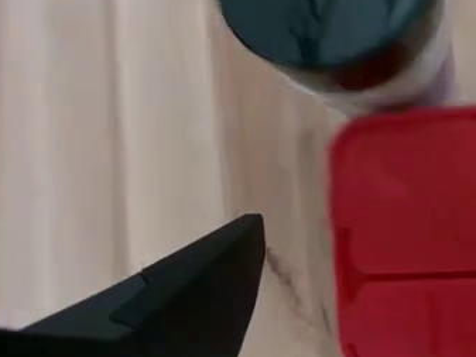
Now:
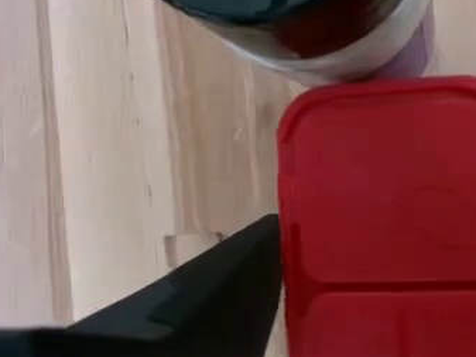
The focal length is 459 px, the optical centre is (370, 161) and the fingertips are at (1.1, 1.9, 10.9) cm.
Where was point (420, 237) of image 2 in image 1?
[446, 232]
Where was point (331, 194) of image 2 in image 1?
[374, 198]
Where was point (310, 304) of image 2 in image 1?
[357, 291]
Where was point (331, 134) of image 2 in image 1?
[373, 153]
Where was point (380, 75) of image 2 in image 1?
[410, 106]
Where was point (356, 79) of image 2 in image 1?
[390, 110]
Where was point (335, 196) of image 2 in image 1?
[377, 201]
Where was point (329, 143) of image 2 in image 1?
[372, 159]
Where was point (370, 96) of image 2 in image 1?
[402, 123]
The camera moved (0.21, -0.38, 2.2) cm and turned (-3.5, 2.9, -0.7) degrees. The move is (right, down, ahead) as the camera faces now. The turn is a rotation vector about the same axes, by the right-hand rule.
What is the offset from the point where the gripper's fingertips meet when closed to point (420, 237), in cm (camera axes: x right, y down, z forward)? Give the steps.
In image 1: (446, 232)
Lens distortion: small
With the camera's turn undone = (446, 232) rotated by (3.5, -2.9, 0.7) degrees = (421, 204)
Disparity in y = 204 - 237 = -33 px
Pixels from centre = 204 - 161 = 43 px
Depth = (focal length · move down - pixels from centre · move ahead) / disparity = (459 · (-0.38) - 43 · 2.2) / (-33) = (-174.42 - 94.6) / (-33) = -269.02 / (-33) = 8.2 cm
Right of the camera = (x - centre x) · depth / focal length = (420 - 370) · 8.2 / 459 = 0.9 cm
Down from the camera = (y - centre y) · depth / focal length = (237 - 161) · 8.2 / 459 = 1.4 cm
Offset = (right, down, depth) - fingertips = (0.9, 1.4, 8.2) - (1.1, 1.9, 10.9) = (-0.2, -0.5, -2.7) cm
Would the fingertips close on that exact spot? maybe
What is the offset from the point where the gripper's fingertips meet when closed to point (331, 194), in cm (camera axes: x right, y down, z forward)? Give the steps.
In image 1: (374, 198)
Lens distortion: small
With the camera's turn undone = (374, 198) rotated by (3.5, -2.9, 0.7) degrees = (350, 170)
Disparity in y = 170 - 194 = -24 px
Pixels from centre = 170 - 161 = 9 px
Depth = (focal length · move down - pixels from centre · move ahead) / disparity = (459 · (-0.38) - 9 · 2.2) / (-24) = (-174.42 - 19.8) / (-24) = -194.22 / (-24) = 8.1 cm
Right of the camera = (x - centre x) · depth / focal length = (331 - 370) · 8.1 / 459 = -0.7 cm
Down from the camera = (y - centre y) · depth / focal length = (194 - 161) · 8.1 / 459 = 0.6 cm
Offset = (right, down, depth) - fingertips = (-0.7, 0.6, 8.1) - (1.1, 1.9, 10.9) = (-1.8, -1.3, -2.8) cm
Would the fingertips close on that exact spot? no
